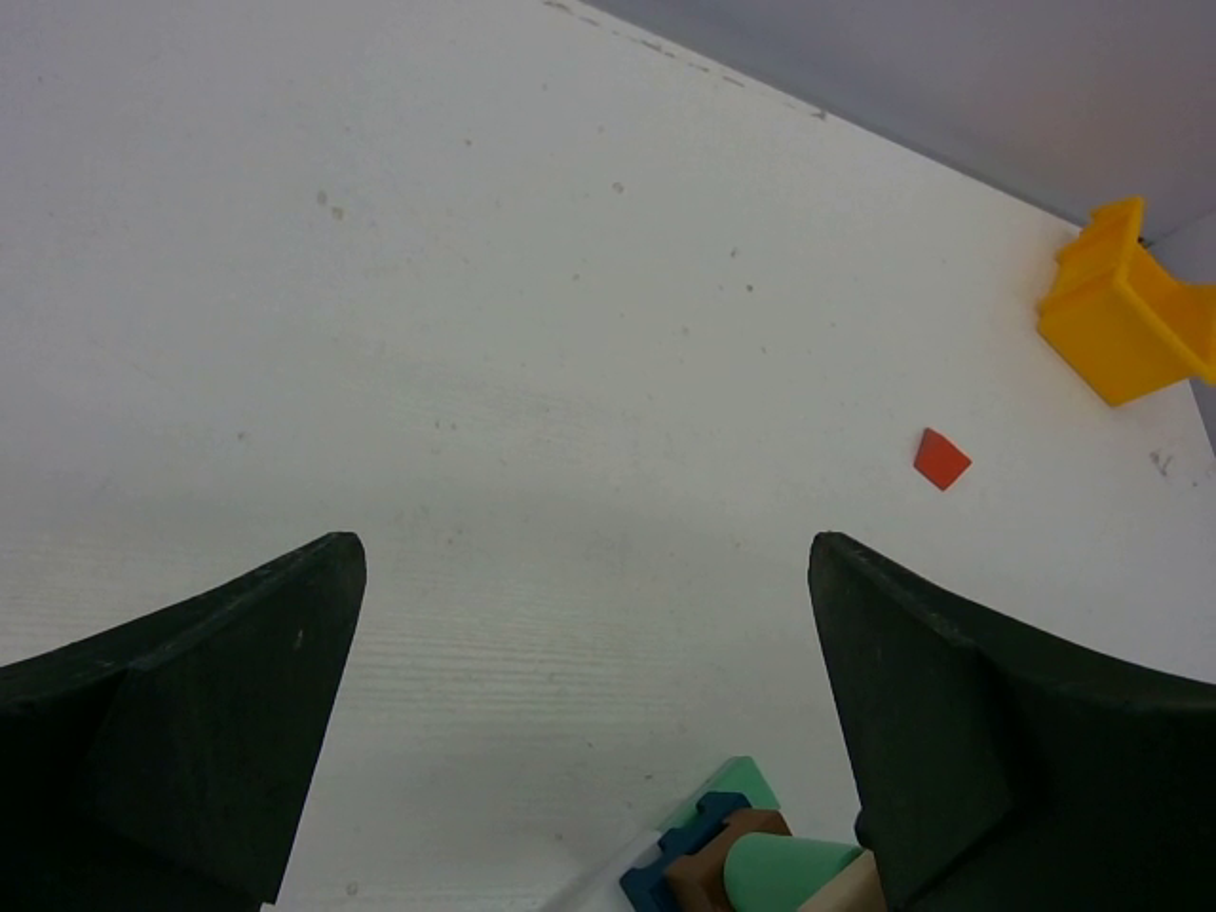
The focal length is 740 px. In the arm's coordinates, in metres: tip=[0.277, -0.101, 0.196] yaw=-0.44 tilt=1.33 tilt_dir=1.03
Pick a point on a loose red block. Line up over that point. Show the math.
Loose red block: pixel (939, 458)
Spot straight below the gripper: (399, 714)
Error right in the picture ≈ 0.340 m
Error up in the picture ≈ 0.188 m
Picture right, in the arm's axes = (cos(yaw), sin(yaw)) = (cos(-0.44), sin(-0.44)) = (0.905, -0.426)
Picture up, in the arm's axes = (-sin(yaw), cos(yaw)) = (0.426, 0.905)
Move = error right × picture right + error up × picture up = 0.340 × (0.905, -0.426) + 0.188 × (0.426, 0.905) = (0.388, 0.025) m
New position = tip + move = (0.277, -0.101) + (0.388, 0.025) = (0.665, -0.076) m
Length of the move = √(0.388² + 0.025²) = 0.389 m
Lined up before the move (within 0.02 m)? 0.389 ≥ 0.02, so no
